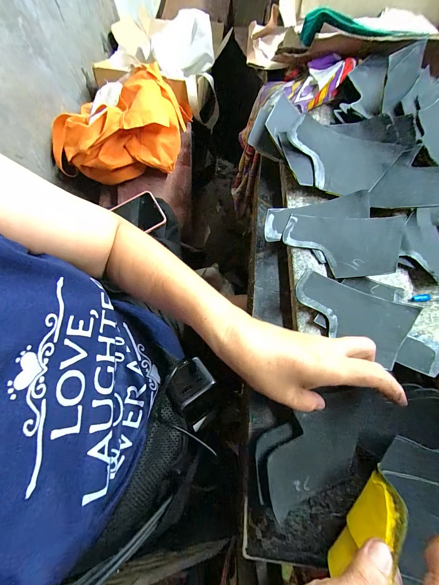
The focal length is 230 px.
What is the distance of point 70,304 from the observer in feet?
0.638

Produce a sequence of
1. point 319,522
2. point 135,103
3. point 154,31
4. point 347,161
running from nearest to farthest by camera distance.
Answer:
point 319,522 < point 347,161 < point 135,103 < point 154,31

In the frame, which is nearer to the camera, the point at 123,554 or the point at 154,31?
the point at 123,554

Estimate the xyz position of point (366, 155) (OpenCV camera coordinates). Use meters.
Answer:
(0.186, -0.175, 0.295)

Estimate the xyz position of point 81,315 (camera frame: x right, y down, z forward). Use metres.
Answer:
(-0.119, 0.020, 0.202)

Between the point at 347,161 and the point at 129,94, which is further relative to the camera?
the point at 129,94

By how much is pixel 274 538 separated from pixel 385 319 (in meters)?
0.249

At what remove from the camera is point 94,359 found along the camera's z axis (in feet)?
0.679

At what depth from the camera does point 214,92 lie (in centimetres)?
64.6

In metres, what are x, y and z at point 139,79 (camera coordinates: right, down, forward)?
(-0.161, -0.430, 0.470)

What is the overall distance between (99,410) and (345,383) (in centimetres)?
20.4

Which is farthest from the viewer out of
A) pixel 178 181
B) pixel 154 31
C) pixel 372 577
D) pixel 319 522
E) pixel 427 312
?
pixel 154 31

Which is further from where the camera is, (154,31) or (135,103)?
(154,31)

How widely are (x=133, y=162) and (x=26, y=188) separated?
1.153 ft

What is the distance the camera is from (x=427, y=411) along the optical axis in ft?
0.701

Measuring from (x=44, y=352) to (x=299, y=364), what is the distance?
0.190 meters

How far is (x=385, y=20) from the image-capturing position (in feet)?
1.349

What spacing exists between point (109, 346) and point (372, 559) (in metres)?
0.259

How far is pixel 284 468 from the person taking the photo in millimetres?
221

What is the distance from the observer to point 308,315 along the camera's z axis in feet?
0.879

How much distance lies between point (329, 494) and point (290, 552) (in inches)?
2.48

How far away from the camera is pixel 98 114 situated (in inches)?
18.49

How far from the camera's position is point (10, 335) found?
0.147 m
